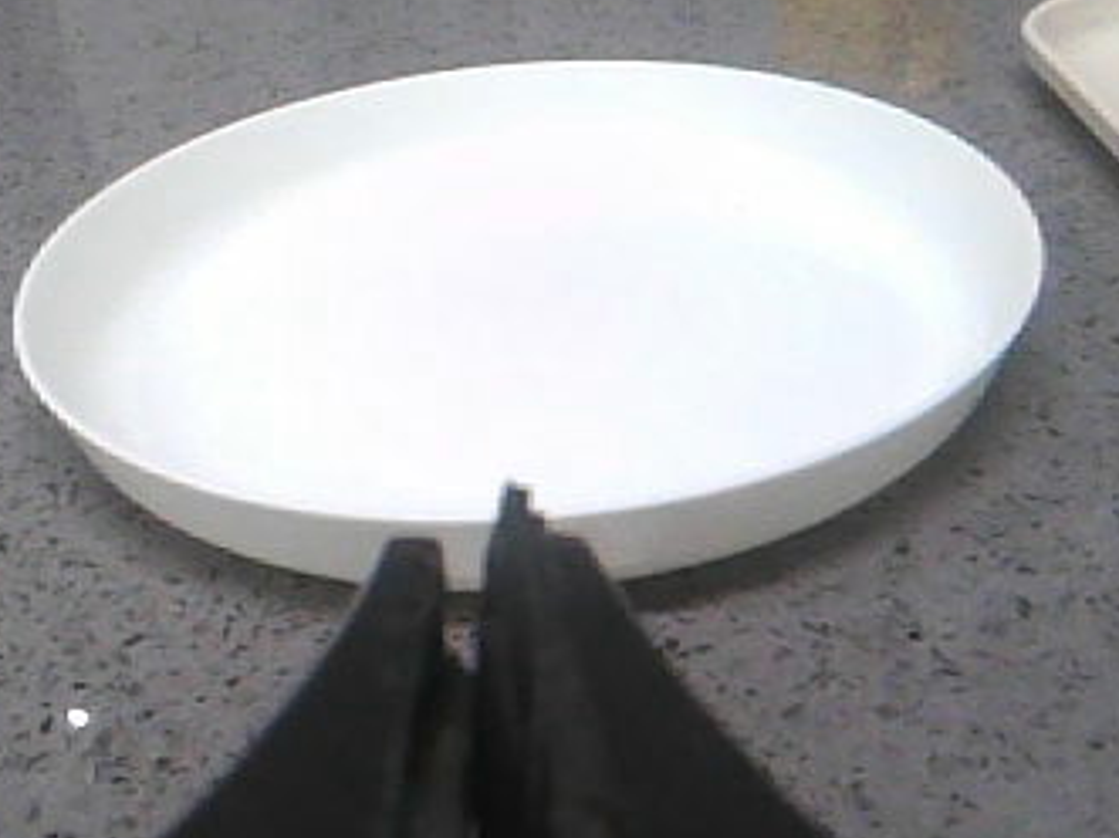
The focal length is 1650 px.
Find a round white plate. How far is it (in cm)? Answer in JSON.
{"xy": [525, 295], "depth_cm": 32.7}
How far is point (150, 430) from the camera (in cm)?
28.3
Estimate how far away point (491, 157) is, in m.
0.385
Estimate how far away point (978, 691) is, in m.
0.216
